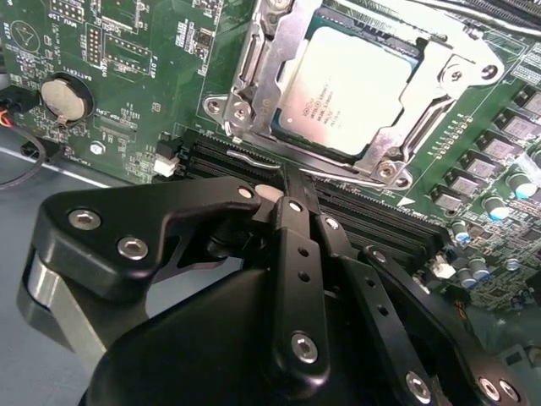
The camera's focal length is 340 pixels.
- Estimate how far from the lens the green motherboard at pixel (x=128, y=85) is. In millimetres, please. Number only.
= 151
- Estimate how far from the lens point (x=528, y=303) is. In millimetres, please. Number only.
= 195
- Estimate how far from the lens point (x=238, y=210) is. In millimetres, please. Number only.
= 107
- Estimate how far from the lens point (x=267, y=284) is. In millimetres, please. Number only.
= 82
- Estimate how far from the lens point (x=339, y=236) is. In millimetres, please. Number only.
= 121
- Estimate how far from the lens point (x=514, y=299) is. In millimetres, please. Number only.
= 199
